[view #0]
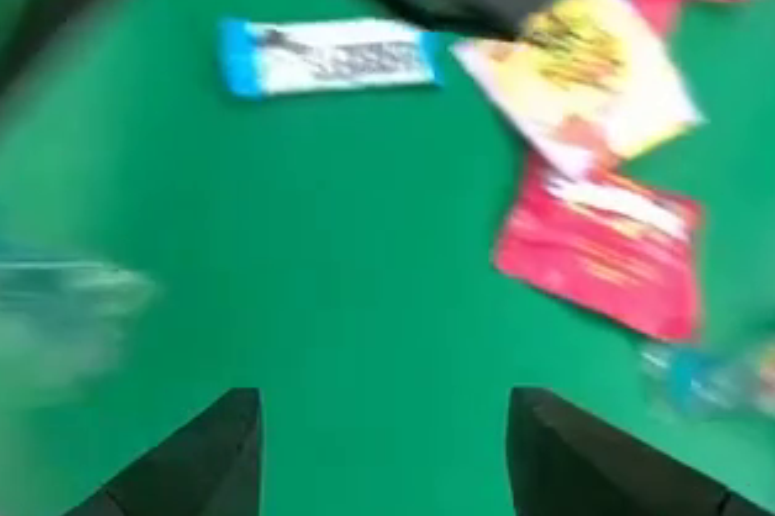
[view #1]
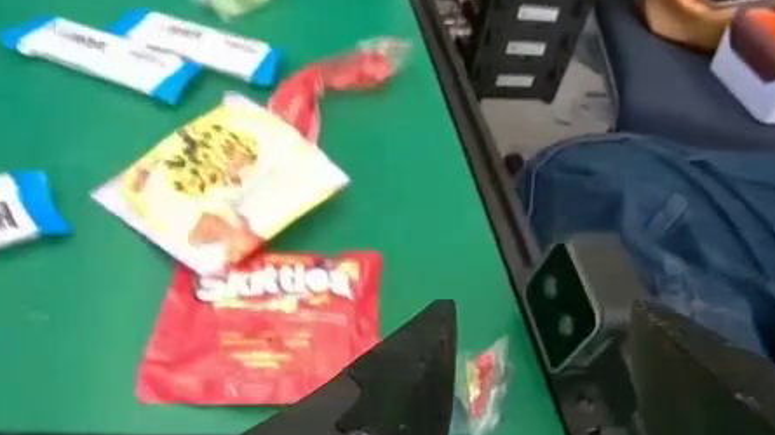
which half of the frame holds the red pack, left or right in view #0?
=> right
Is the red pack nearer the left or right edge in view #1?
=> left
